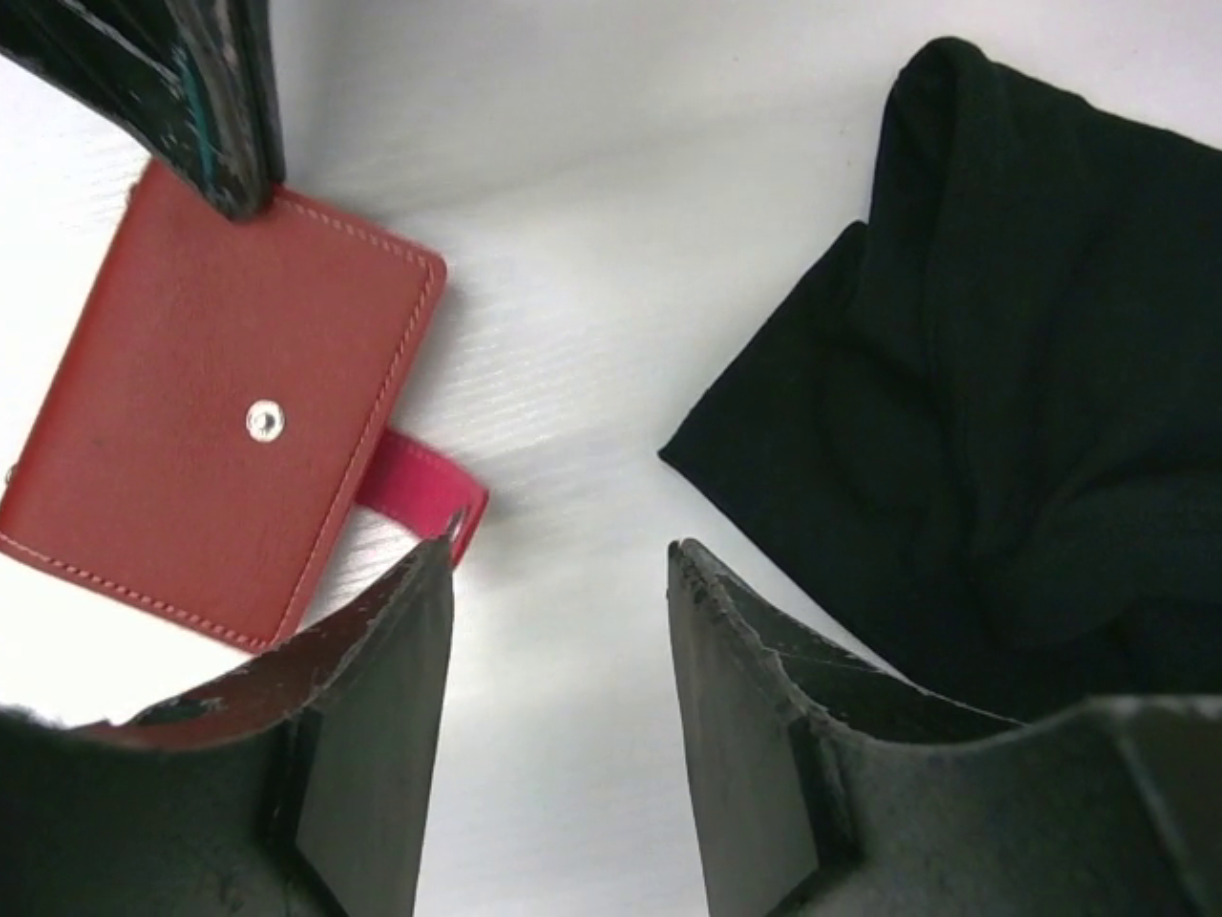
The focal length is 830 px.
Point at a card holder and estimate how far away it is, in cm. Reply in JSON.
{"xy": [209, 444], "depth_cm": 18.9}
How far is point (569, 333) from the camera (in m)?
0.209
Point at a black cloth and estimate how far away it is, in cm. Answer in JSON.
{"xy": [1033, 430], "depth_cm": 18.6}
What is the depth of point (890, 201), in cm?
20.0
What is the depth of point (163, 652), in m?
0.211
